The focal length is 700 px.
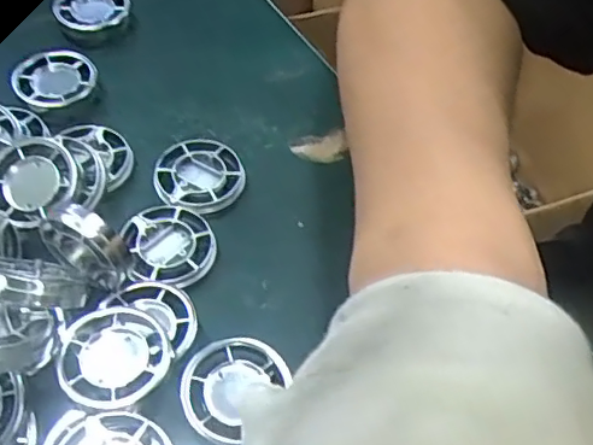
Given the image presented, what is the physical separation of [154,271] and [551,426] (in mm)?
176

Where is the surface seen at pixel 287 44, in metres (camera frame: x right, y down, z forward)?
(-0.005, -0.097, 0.379)

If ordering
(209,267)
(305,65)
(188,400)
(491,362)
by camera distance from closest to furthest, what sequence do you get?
(491,362) → (188,400) → (209,267) → (305,65)

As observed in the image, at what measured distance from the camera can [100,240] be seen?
254mm

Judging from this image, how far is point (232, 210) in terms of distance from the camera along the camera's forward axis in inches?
12.07

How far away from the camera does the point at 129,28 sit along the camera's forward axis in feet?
1.26

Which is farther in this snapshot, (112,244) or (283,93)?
(283,93)

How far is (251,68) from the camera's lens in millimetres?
365

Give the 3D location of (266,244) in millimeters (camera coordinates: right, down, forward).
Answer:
(-13, 9, 302)

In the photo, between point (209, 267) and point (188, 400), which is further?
point (209, 267)

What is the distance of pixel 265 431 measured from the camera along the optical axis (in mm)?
173

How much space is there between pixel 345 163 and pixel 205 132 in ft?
0.23

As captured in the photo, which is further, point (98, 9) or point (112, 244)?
point (98, 9)

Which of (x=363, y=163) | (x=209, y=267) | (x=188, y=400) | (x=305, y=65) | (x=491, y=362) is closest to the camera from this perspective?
(x=491, y=362)

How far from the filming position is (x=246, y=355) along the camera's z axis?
10.29 inches

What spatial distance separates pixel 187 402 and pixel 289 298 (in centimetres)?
6.3

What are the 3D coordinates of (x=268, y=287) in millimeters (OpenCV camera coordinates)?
(-11, 26, 285)

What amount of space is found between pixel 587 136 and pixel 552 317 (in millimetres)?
351

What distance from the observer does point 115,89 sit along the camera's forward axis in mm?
350

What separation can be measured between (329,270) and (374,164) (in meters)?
0.06

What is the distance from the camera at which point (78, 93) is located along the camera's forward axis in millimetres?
339

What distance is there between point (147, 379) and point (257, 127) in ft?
0.48

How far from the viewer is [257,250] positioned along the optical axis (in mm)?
299
